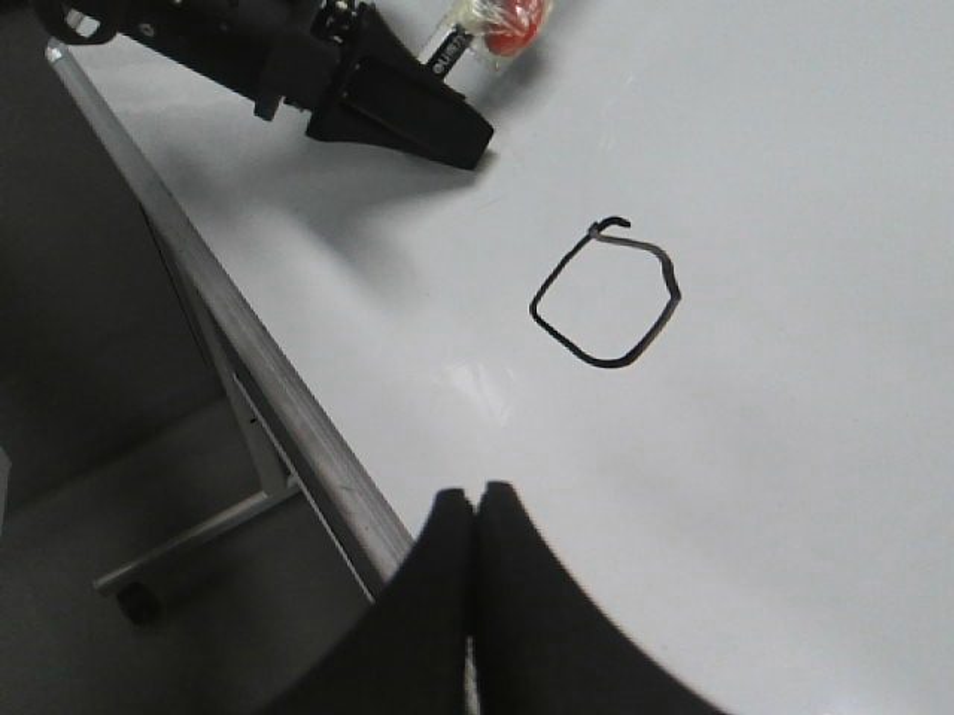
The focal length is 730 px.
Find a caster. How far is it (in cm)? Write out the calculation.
Pixel: (134, 596)
Edge pixels: (126, 586), (152, 622)
Apparent size = sqrt((152 - 126)**2 + (622 - 586)**2) = 44 px
Actual size ~ 7.5 cm
Distance = focal length * actual size / apparent size = 730 * 7.5 / 44 = 124.4 cm
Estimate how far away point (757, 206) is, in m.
0.269
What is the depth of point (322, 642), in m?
1.162
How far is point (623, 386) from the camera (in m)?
0.276
